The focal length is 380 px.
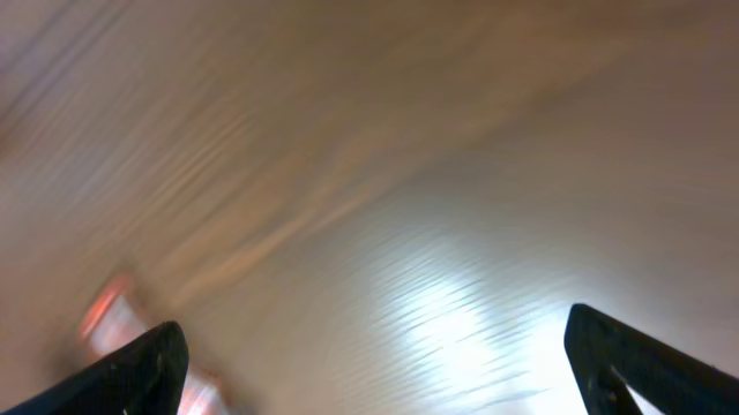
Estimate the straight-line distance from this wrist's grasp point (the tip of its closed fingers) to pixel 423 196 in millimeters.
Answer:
139

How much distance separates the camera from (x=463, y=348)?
0.244m

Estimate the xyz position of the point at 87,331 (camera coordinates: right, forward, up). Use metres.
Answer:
(-0.251, 0.334, -0.113)

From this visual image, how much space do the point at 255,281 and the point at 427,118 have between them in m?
0.167

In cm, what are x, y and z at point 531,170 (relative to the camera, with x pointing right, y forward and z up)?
(9.1, 20.5, 2.0)

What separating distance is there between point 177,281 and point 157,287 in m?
0.021

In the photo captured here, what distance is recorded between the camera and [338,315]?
261 mm

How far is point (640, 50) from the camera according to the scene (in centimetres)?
17.8

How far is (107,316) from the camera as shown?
32.2 cm

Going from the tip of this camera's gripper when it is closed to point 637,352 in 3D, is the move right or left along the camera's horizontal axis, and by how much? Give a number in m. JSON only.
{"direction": "right", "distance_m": 0.051}

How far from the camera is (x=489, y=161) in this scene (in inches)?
8.25

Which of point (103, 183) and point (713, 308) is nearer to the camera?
point (713, 308)

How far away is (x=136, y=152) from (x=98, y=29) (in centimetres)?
8.4

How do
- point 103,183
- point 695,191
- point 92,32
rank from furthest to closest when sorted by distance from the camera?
point 103,183, point 92,32, point 695,191

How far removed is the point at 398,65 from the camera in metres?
0.208

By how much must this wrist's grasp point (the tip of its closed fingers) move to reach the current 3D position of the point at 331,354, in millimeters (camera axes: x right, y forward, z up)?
(-25, 177, -73)

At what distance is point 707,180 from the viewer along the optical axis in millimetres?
185

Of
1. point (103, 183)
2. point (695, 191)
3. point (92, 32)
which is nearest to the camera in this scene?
point (695, 191)

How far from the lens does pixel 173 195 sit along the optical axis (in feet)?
0.888

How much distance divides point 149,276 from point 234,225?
97 millimetres

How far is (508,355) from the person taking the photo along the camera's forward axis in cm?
23.6

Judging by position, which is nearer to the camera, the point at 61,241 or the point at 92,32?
the point at 92,32

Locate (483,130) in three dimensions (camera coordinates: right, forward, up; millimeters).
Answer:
(64, 206, 41)

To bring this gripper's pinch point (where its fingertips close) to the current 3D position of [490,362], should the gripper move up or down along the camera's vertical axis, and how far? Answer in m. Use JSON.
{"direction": "down", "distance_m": 0.067}

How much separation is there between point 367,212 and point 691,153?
6.72 inches

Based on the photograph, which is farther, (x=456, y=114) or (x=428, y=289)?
(x=428, y=289)

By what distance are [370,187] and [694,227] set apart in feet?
0.568
